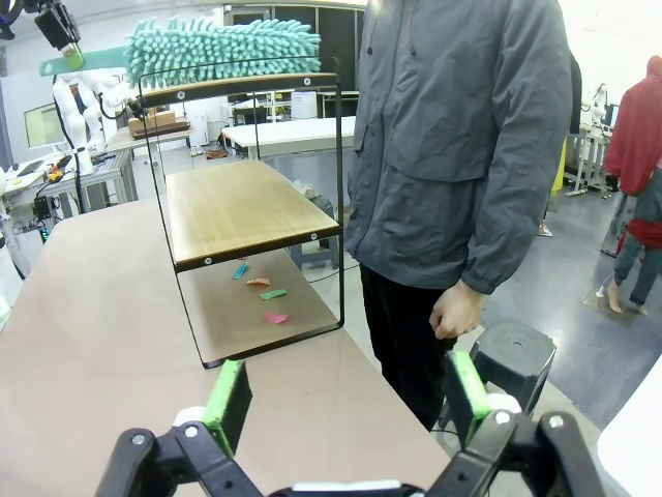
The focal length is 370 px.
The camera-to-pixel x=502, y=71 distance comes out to 43.3 cm.
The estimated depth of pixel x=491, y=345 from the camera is 110.3 cm.
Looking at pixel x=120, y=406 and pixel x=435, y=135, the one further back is pixel x=435, y=135.
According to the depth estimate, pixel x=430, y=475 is 32.1 cm from the camera.
